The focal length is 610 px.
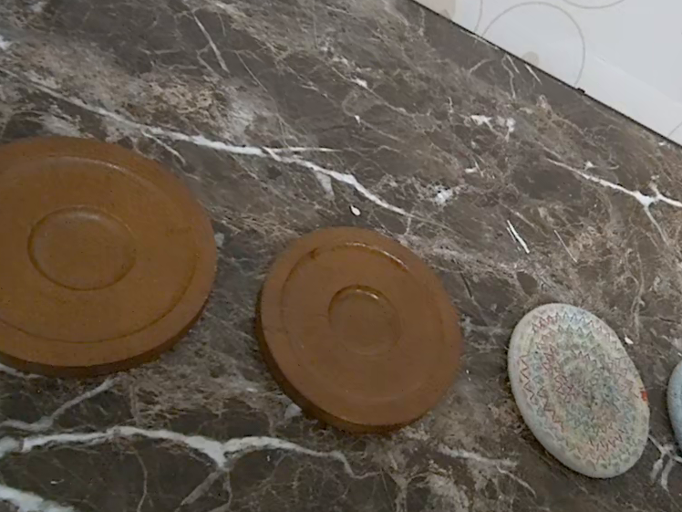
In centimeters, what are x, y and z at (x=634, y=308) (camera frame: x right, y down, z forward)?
(21.5, 3.6, 41.3)

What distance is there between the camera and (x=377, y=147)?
407mm

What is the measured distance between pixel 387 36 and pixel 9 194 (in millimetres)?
279

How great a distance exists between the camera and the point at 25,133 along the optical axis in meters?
0.33

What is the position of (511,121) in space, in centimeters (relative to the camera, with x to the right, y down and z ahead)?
(13.8, -9.9, 47.7)

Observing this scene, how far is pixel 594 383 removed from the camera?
1.165 ft

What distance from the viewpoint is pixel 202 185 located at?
1.137ft

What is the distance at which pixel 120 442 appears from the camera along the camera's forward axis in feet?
0.88

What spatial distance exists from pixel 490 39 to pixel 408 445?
0.40 meters

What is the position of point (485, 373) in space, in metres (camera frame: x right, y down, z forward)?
(0.085, 0.064, 0.341)

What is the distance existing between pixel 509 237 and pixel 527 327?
0.07 meters

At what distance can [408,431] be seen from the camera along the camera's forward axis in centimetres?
30.7

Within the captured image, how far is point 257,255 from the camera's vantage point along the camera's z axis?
33.4 centimetres

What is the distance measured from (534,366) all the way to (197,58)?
0.26 meters

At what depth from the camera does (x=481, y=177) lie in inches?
16.87

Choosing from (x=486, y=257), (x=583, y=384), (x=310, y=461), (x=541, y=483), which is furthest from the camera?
(x=486, y=257)

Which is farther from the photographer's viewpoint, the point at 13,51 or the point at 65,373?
the point at 13,51

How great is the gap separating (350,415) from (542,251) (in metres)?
0.20

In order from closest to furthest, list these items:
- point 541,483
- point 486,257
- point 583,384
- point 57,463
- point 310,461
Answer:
point 57,463, point 310,461, point 541,483, point 583,384, point 486,257

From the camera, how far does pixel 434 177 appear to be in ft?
1.35

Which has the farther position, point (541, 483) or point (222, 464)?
point (541, 483)

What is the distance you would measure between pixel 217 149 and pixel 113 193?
0.07m

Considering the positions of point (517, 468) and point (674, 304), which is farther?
point (674, 304)
